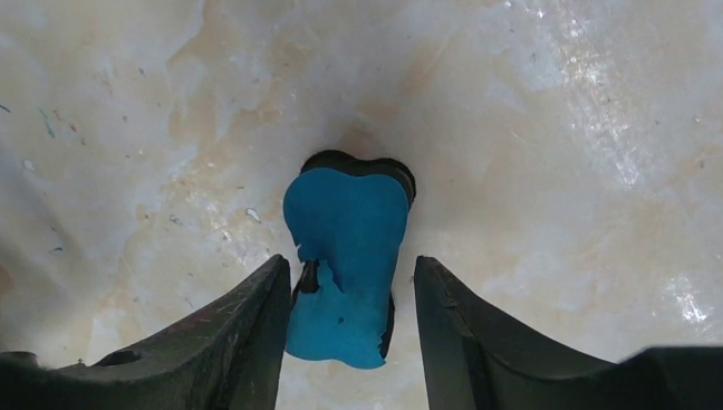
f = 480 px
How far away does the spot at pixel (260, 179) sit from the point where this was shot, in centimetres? Approx. 16.7 cm.
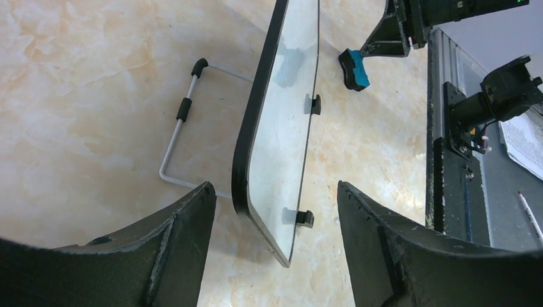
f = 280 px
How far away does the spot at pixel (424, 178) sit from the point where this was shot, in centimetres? Approx. 47.0 cm.
